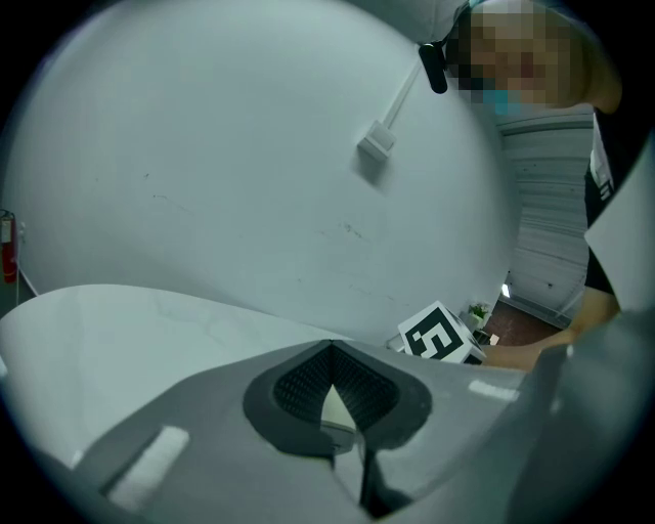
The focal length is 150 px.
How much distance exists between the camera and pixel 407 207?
17.38 inches

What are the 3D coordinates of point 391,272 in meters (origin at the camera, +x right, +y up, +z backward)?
(0.204, -0.036, -0.481)

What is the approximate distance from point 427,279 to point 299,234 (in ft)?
1.696

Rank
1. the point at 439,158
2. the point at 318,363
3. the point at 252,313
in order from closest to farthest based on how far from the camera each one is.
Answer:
the point at 318,363
the point at 252,313
the point at 439,158

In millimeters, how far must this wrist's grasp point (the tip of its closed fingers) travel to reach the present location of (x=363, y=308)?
401

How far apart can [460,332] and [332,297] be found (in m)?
0.351

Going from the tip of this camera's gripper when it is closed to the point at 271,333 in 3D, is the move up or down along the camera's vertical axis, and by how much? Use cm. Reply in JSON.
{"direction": "down", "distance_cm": 12.3}

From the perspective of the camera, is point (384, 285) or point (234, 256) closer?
point (234, 256)

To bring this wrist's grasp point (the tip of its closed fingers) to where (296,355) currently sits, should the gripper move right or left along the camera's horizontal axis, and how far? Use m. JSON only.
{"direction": "left", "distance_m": 0.027}

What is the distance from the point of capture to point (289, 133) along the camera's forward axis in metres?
0.298

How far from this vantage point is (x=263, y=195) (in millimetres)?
320

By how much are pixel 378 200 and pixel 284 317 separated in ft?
1.388

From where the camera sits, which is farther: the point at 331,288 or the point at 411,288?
the point at 411,288

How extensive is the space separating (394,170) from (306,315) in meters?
0.499

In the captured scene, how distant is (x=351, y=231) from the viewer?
405mm

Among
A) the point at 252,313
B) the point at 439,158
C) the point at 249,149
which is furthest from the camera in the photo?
the point at 439,158

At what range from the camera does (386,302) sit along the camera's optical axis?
50.8cm

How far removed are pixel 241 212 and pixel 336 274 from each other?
0.938 feet

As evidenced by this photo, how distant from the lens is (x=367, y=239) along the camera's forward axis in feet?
1.396

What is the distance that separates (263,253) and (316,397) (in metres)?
0.327

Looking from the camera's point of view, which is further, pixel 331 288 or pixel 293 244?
pixel 331 288

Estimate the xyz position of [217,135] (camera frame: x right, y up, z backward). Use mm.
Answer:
(-256, 291, -249)

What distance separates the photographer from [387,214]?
0.425 m

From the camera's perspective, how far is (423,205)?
0.459 meters

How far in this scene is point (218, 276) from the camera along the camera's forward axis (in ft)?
1.084

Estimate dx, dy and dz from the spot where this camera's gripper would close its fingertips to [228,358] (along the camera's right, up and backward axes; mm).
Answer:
(-185, -119, -109)

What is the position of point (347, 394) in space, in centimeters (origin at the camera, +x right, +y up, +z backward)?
(1.2, -8.7, -8.3)
